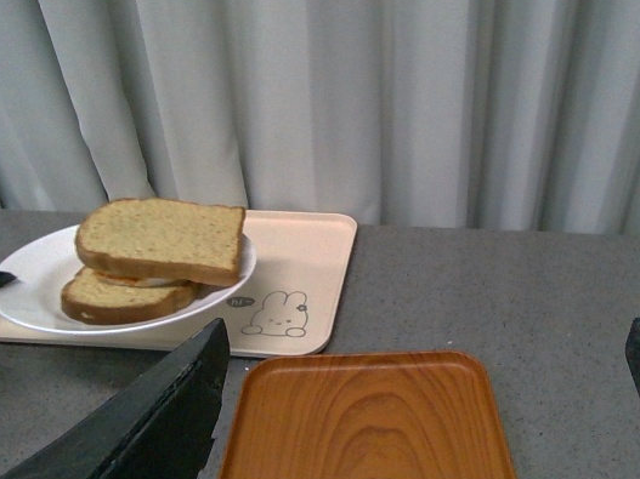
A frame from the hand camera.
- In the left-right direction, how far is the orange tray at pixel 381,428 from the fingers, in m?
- That's 0.006 meters to the left.
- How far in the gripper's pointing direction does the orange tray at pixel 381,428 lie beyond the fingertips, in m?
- Something like 0.185 meters.
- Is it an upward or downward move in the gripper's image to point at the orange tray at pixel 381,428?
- Down, as the camera sees it.
